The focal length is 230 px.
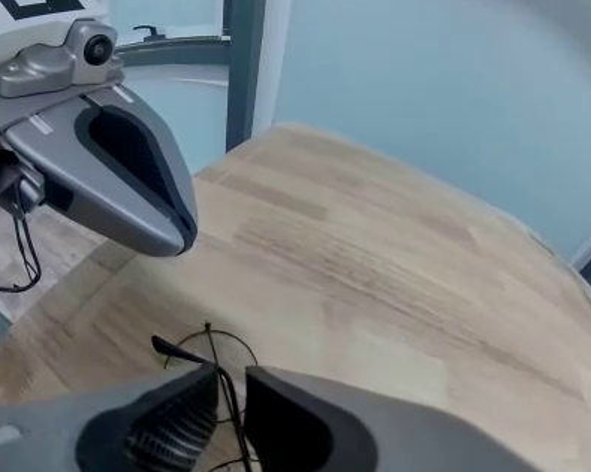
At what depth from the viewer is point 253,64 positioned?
2.226 feet

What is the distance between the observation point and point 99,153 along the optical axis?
81 mm

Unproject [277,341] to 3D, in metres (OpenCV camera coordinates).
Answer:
(-0.009, 0.068, 0.139)

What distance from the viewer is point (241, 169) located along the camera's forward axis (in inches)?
11.75

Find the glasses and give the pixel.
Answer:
[241, 442]

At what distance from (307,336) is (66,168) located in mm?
169

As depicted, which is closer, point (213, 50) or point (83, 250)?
point (213, 50)

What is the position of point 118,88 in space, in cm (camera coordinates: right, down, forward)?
(-10.7, -10.3, 10.5)

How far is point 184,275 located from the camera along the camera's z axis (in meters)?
0.15

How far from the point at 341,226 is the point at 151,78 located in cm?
106.7

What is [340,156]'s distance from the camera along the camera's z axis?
0.42 m

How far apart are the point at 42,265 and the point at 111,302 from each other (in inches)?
54.67

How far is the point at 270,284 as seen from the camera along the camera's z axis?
0.561ft

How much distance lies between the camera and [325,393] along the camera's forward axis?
7.9cm

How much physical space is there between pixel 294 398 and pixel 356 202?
261 millimetres

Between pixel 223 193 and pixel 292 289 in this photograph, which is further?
pixel 223 193

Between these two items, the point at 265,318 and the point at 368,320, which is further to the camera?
the point at 368,320

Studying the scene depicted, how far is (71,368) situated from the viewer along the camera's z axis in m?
0.08
